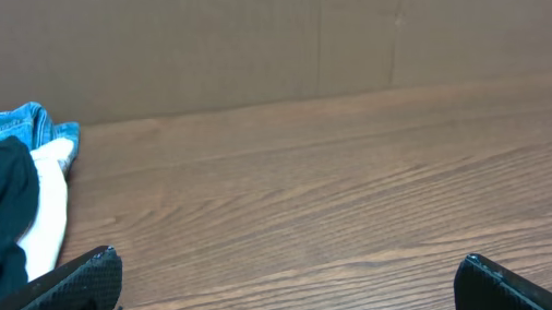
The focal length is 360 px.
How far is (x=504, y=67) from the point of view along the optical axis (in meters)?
0.69

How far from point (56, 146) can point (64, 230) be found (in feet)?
0.37

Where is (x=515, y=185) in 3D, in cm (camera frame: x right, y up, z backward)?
(27.7, -3.5, -39.6)

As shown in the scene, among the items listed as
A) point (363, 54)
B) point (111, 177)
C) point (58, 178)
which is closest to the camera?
point (58, 178)

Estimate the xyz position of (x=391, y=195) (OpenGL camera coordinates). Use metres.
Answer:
(0.129, -0.046, -0.393)

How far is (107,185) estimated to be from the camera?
0.44m

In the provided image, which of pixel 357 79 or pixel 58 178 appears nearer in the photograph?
pixel 58 178

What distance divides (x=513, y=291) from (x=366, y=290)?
0.23 metres

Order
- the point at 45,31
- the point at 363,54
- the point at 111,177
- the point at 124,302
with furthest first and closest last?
the point at 363,54 > the point at 45,31 > the point at 111,177 > the point at 124,302

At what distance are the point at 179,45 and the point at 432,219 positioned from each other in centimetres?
43.8

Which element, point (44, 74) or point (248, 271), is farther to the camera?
point (44, 74)

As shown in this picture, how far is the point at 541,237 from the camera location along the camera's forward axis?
32.6 cm

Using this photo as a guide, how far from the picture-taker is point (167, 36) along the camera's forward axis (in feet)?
1.78

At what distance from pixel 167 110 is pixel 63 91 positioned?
0.509ft

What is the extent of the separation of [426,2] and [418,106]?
18.3cm

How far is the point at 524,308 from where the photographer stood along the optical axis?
68 mm

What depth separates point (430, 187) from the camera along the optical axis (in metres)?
0.40

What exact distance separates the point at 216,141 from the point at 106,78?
20.8 centimetres

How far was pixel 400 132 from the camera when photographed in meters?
0.52

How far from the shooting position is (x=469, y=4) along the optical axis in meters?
0.61

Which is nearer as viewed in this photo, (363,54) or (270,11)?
(270,11)

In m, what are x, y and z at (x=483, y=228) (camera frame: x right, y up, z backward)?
(0.205, -0.072, -0.341)

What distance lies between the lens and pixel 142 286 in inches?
12.10
